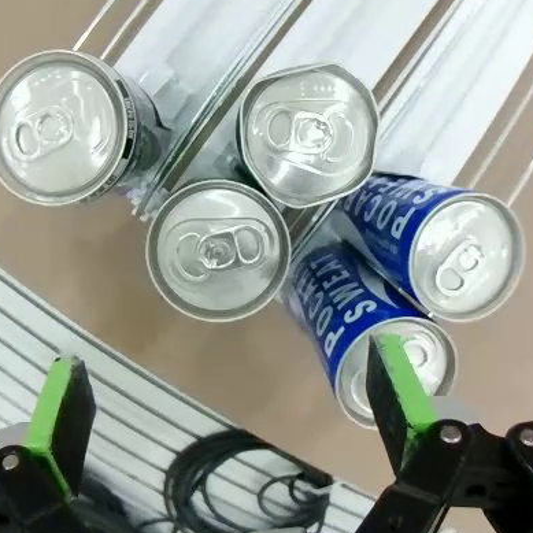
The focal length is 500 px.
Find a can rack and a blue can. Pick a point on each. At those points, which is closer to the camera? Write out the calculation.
Can rack: at (202, 121), depth ≈ 29.4 cm
Blue can: at (339, 298), depth ≈ 22.1 cm
Comparison: 22.1 < 29.4
Answer: blue can
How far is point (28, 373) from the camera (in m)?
0.461
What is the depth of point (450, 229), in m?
0.182
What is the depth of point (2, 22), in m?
0.280
